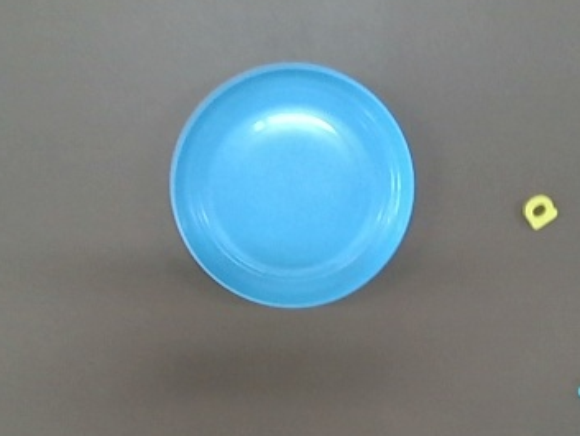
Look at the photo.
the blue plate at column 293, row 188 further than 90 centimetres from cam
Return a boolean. false
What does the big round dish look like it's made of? It looks like smooth, shiny plastic, though it could be another glossy material.
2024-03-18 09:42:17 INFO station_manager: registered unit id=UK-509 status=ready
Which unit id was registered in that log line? The registered unit id was UK-509.
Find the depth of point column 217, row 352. Roughly 56.7 centimetres.
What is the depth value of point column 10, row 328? The depth is 56.0 centimetres.
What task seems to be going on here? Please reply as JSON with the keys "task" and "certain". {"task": "unclear, possibly placing a small item on the dish", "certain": false}
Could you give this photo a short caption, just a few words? Round dish on a plain surface
